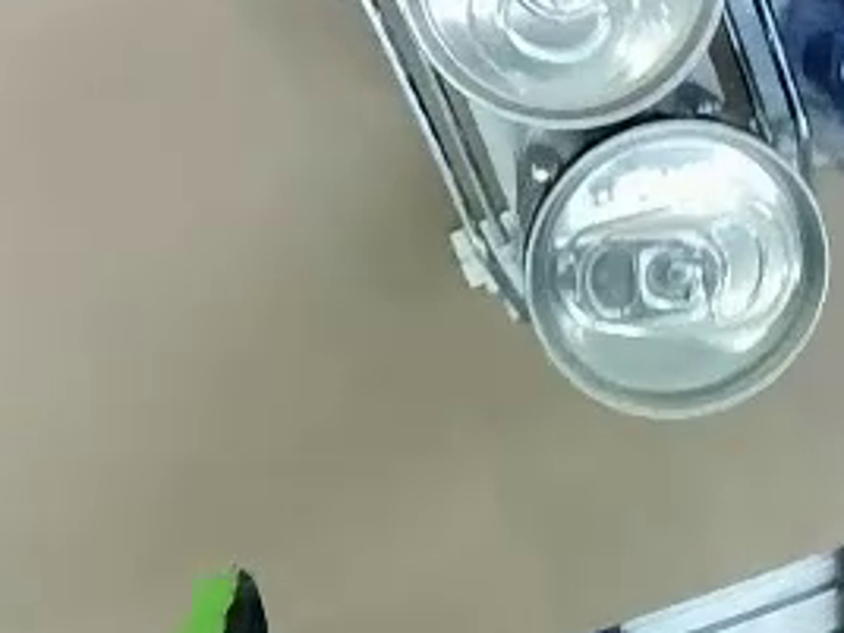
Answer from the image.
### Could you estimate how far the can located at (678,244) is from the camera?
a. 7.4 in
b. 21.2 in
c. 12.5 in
a.

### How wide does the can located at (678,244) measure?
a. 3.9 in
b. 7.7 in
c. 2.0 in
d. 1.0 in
c.

